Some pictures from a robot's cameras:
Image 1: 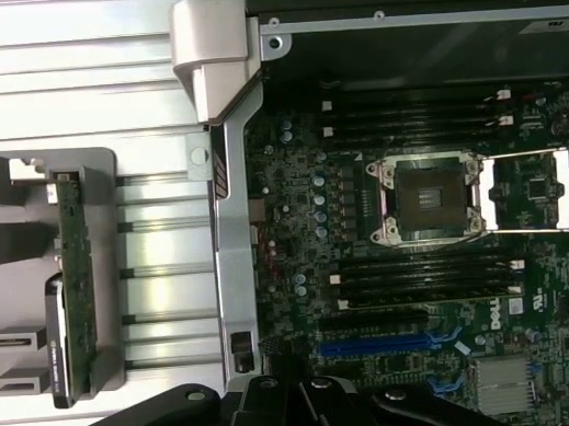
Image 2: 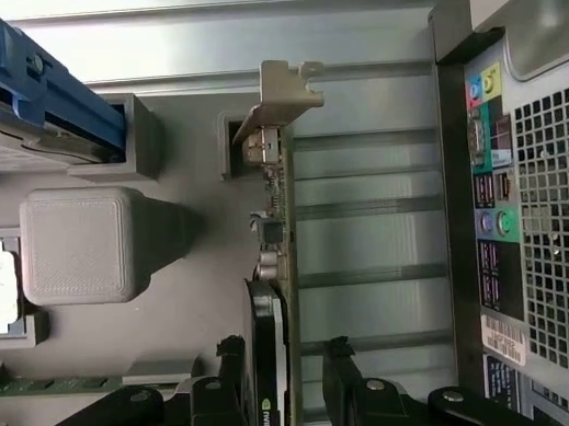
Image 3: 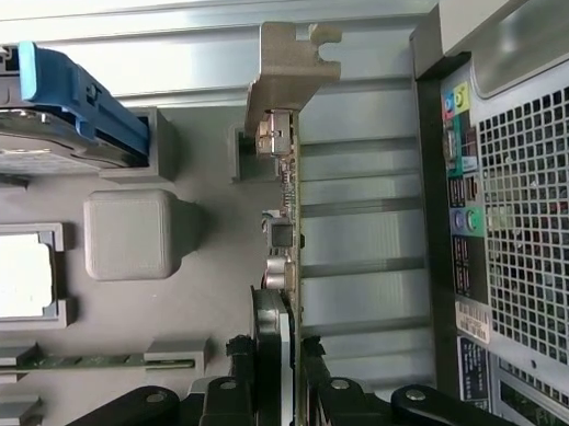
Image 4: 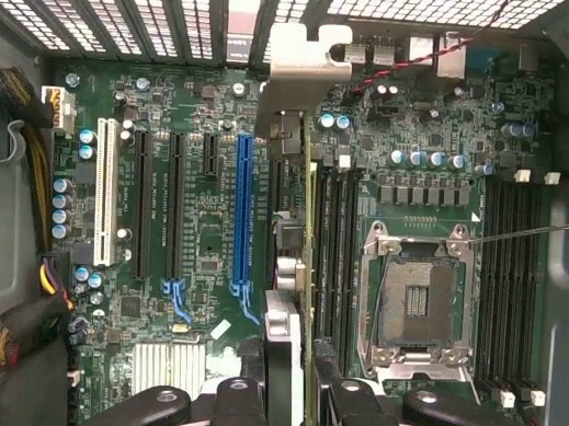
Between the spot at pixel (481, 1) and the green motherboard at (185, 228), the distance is 20.1 cm.
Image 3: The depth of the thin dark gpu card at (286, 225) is 15.4 cm.
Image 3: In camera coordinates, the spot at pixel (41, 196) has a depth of 26.6 cm.
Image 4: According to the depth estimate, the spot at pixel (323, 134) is 27.6 cm from the camera.
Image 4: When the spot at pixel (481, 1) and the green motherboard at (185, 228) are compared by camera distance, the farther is the green motherboard at (185, 228).
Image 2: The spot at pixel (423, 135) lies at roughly 25.4 cm from the camera.
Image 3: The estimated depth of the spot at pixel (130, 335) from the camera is 27.1 cm.
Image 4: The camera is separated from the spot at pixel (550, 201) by 30.0 cm.
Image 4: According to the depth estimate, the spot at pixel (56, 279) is 22.0 cm from the camera.
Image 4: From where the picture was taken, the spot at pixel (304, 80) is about 11.9 cm away.
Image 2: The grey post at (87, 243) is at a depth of 9.9 cm.
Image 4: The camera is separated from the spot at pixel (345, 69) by 11.8 cm.
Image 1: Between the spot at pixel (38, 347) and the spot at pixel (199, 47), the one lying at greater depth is the spot at pixel (38, 347).
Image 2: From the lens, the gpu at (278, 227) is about 16.9 cm away.
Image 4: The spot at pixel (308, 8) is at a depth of 18.8 cm.
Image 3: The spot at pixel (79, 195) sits 26.8 cm from the camera.
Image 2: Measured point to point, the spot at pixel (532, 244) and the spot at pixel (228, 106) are 16.6 cm apart.
